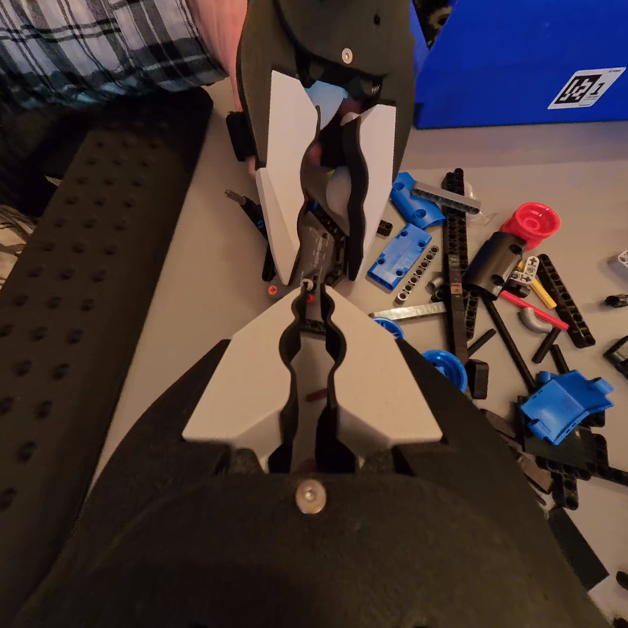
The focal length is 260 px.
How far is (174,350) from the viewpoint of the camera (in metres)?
0.183

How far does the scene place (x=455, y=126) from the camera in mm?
257

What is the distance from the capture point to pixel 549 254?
0.206 m

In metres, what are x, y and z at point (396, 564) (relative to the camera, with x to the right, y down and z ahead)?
(0.013, 0.039, 0.041)

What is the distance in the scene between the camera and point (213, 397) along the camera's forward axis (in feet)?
0.238

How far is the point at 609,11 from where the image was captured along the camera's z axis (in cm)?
17.8

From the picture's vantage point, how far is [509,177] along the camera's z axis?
0.773ft

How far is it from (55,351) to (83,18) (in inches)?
8.89

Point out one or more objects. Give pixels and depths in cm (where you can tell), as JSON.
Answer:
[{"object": "red wheel hub", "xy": [530, 224], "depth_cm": 20.3}, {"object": "blue box", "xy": [509, 61], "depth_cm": 20.4}, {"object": "small light grey pin", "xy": [306, 282]}, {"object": "dark perforated mat", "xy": [85, 271], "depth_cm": 18.4}]

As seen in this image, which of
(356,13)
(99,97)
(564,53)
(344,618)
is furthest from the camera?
(99,97)

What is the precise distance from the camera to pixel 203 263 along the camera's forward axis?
209 millimetres

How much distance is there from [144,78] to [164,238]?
138mm

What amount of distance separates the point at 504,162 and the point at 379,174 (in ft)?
0.552

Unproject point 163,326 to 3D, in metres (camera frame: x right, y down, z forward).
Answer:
(-0.108, 0.009, 0.190)

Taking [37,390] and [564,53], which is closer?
[37,390]

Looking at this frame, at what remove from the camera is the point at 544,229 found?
7.85 inches

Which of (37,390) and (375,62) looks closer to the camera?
(375,62)
